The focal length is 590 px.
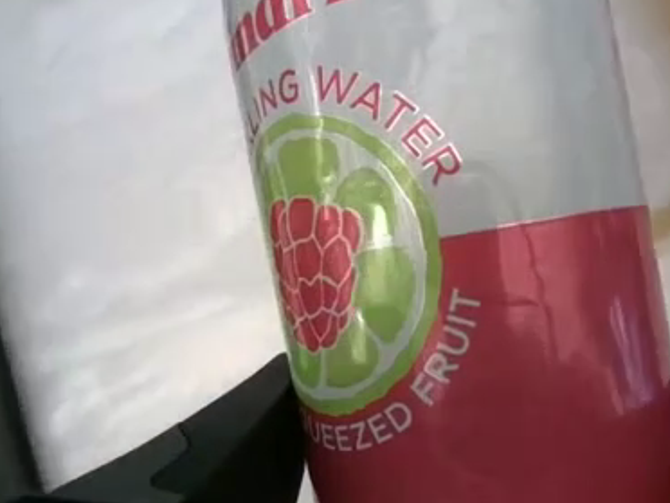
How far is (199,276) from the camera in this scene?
275 mm

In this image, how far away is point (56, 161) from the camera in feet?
0.940

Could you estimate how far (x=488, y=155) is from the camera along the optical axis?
70 millimetres

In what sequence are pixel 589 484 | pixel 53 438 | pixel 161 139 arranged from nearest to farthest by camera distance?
pixel 589 484 → pixel 53 438 → pixel 161 139

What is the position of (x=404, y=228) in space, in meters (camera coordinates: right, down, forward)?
(0.009, -0.003, 0.072)

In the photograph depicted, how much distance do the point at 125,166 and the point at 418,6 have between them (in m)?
0.239

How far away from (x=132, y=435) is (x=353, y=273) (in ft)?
0.721

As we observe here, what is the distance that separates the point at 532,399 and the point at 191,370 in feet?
0.722

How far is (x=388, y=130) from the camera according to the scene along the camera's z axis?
0.073m

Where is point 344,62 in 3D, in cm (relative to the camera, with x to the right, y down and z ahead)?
(0.2, -2.4, 7.6)

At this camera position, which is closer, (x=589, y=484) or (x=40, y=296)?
(x=589, y=484)

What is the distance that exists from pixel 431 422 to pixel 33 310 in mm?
248

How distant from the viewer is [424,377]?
70mm

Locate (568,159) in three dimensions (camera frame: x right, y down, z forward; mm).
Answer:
(29, -12, 70)

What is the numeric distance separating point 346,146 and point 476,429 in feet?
0.127

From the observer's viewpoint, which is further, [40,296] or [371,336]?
[40,296]

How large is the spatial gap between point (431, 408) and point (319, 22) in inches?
2.00

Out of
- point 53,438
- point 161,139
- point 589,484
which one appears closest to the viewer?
point 589,484

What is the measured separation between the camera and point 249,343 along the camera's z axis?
0.880ft

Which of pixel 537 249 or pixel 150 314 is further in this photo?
pixel 150 314

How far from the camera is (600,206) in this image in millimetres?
71

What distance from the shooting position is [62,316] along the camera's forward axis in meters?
0.272

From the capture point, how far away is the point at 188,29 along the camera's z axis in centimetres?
30.0
